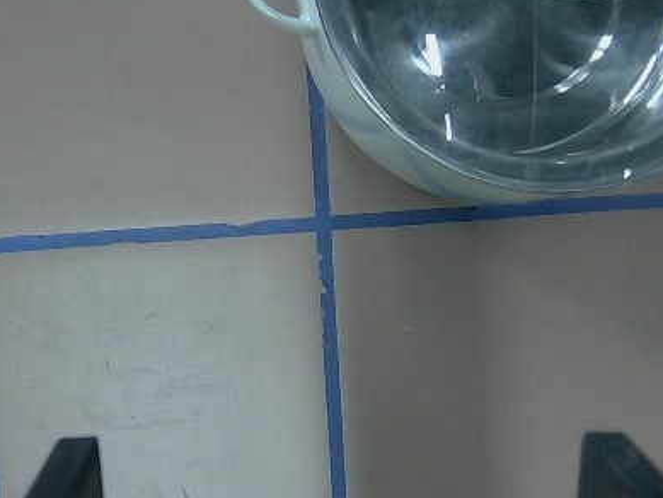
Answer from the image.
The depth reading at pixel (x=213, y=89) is 51.8 cm.
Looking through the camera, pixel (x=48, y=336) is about 52.2 cm away.
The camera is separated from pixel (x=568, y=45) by 46.0 cm.
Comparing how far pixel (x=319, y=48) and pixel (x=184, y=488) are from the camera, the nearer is pixel (x=319, y=48).
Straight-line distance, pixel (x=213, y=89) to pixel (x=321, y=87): 8.9 cm.
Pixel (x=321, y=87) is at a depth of 46.6 cm.
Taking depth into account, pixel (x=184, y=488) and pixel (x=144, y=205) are 19.3 cm apart.
